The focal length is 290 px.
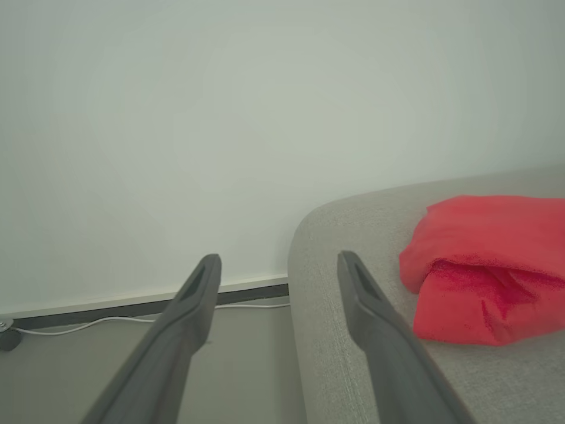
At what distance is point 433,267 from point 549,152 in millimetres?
650

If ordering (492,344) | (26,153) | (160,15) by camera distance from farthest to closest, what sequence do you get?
1. (26,153)
2. (160,15)
3. (492,344)

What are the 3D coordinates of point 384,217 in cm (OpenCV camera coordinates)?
(13.4, 0.8, 38.8)

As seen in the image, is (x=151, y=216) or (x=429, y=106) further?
(x=151, y=216)

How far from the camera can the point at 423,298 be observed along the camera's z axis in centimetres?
22.1

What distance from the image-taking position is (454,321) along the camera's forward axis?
199 mm

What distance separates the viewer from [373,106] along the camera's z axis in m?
0.56

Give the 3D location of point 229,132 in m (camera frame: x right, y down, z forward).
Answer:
(-0.103, -0.151, 0.566)

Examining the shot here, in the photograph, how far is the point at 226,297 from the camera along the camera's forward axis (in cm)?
76.4

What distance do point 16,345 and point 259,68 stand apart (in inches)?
36.44

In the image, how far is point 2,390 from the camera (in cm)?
59.8

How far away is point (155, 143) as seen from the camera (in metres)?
0.56

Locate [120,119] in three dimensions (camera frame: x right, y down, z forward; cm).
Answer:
(-29.7, -16.9, 53.6)

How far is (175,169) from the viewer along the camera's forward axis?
59.2 centimetres

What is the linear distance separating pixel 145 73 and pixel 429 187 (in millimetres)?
504

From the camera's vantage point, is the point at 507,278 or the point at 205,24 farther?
the point at 205,24

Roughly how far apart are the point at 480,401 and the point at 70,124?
0.69m

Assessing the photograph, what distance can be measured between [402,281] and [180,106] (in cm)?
47.2

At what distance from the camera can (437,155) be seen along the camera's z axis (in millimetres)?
625

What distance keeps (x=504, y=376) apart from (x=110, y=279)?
791 mm

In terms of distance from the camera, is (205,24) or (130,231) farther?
(130,231)

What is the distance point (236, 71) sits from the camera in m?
0.52

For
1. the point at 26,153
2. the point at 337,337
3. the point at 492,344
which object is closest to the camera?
the point at 492,344
